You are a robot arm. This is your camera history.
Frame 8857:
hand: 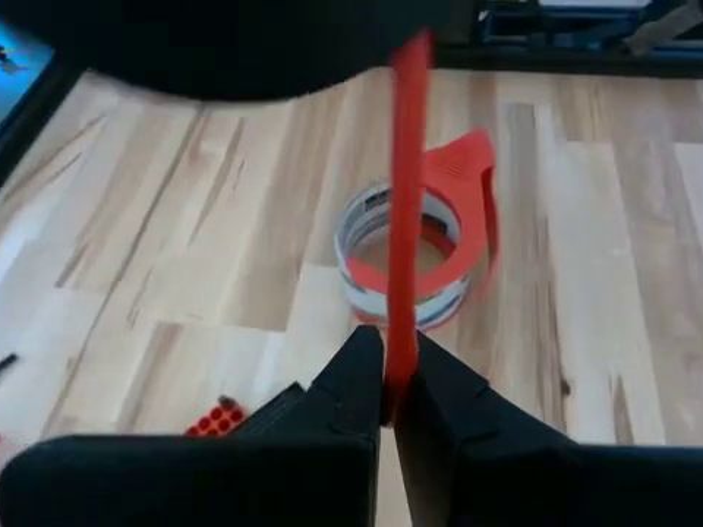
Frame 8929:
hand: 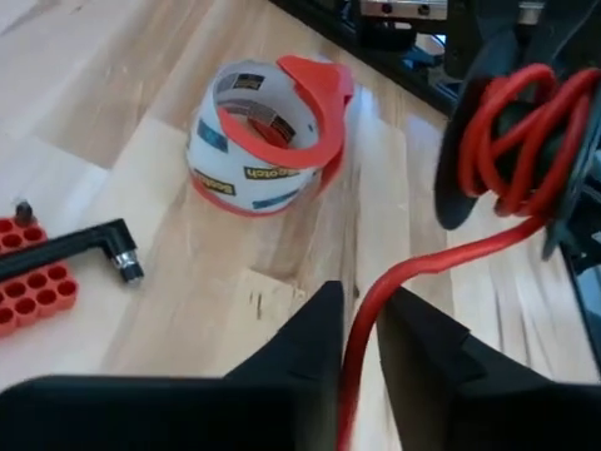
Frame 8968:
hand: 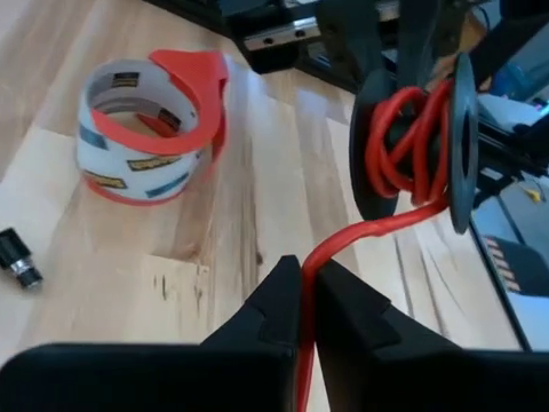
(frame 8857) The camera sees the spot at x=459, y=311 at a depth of 0.29m.
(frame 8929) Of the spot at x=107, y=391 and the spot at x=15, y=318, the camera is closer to the spot at x=107, y=391.
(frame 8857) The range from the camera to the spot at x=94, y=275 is 0.33m.
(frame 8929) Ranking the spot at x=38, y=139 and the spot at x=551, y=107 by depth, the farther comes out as the spot at x=38, y=139.
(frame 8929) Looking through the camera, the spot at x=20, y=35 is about 0.25m away.
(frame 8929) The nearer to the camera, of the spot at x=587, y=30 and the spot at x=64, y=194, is the spot at x=587, y=30.
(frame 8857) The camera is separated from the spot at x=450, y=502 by 0.06m.
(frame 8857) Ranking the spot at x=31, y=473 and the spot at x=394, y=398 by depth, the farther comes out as the spot at x=394, y=398.
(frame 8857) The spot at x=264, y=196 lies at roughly 0.35m from the camera.
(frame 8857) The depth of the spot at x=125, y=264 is 0.33m.
